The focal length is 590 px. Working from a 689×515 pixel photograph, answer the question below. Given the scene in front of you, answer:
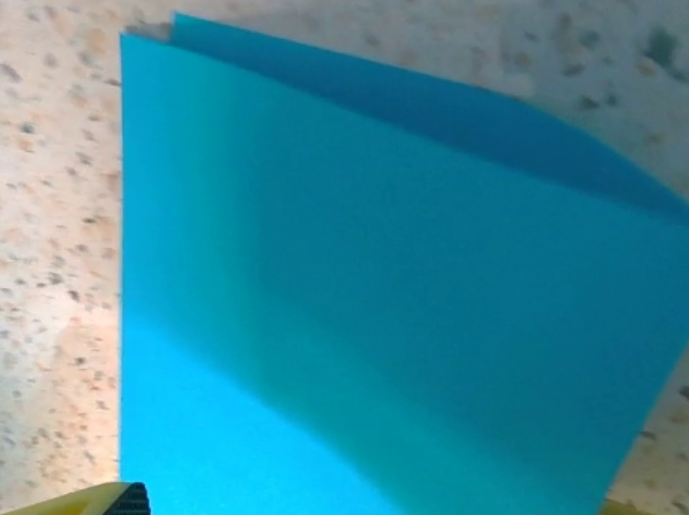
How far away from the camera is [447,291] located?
0.080 metres

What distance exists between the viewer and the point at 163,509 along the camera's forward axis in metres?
0.130

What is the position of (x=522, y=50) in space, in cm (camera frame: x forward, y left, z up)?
(8.0, -2.3, 2.7)

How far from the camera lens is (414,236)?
0.269ft

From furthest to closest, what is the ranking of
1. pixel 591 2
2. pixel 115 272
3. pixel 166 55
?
1. pixel 115 272
2. pixel 166 55
3. pixel 591 2

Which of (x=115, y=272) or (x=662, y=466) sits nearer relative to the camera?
(x=662, y=466)

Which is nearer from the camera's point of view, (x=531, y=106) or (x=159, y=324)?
(x=531, y=106)

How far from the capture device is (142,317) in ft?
0.380

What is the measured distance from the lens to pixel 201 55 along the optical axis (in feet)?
0.306

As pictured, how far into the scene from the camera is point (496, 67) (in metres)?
0.082

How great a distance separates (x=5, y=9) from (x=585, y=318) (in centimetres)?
11.2

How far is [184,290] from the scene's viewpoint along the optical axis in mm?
108

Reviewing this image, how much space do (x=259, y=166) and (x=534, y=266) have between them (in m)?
0.044

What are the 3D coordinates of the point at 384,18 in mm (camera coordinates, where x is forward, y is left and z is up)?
(85, -6, 34)

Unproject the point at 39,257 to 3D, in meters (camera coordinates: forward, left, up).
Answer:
(0.124, 0.066, 0.000)

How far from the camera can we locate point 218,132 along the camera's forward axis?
0.095m

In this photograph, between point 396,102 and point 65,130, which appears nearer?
point 396,102

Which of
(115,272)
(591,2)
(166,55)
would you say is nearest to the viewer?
(591,2)

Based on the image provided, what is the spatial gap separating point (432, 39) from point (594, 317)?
43mm

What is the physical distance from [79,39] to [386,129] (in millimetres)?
61

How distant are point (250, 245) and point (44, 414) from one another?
0.084 metres

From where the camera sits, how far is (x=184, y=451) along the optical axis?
0.398 feet

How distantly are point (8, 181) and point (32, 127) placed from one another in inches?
0.59
